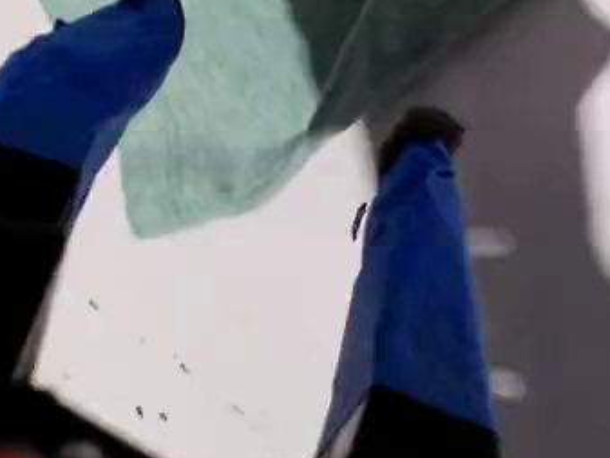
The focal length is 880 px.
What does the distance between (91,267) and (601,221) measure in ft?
0.529

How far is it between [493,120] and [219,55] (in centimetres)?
7.2

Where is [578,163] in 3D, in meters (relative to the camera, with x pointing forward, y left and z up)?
(0.196, -0.062, 0.015)

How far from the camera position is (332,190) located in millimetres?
232

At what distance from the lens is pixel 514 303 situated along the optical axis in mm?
220

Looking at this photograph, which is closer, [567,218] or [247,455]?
[567,218]

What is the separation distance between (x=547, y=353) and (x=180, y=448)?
0.140 m

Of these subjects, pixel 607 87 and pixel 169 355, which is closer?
pixel 607 87

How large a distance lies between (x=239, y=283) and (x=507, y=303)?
3.19 inches

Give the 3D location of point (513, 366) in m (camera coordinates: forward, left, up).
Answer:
(0.229, -0.054, -0.036)

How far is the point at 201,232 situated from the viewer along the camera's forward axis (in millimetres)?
260

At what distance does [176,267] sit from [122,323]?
0.035 metres

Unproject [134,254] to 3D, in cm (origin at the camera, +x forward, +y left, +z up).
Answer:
(27.6, 5.1, -0.8)

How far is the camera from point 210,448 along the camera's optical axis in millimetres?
301

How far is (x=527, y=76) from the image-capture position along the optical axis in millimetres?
192

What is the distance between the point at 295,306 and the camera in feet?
0.840

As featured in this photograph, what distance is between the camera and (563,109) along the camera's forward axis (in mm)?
192

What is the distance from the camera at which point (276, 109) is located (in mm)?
226

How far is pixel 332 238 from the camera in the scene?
238mm

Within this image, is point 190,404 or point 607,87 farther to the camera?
point 190,404

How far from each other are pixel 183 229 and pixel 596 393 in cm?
12.3
